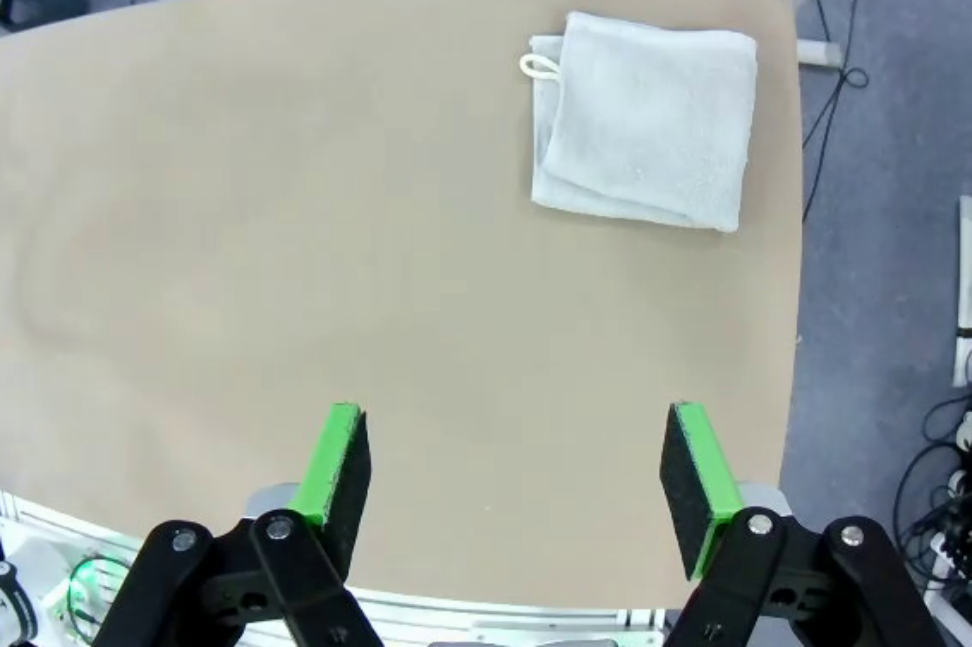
Question: How wide does the cloth at x=641, y=127 measure, in millimetres? A rough figure will do.
Answer: 187

Question: What is the distance between the camera and the cloth at x=641, y=127, in millimetres? A rough figure will do.
Answer: 495

